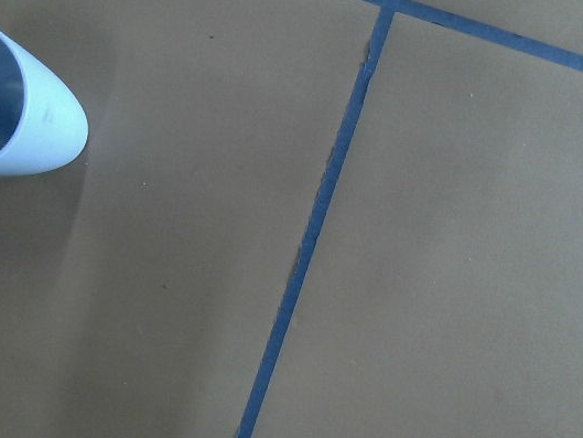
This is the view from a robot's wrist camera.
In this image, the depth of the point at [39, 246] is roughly 36 cm.
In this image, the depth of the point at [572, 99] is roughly 35 cm.
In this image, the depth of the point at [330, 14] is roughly 35 cm.
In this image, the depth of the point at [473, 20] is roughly 35 cm.
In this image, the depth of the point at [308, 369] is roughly 36 cm.
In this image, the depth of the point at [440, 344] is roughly 35 cm.
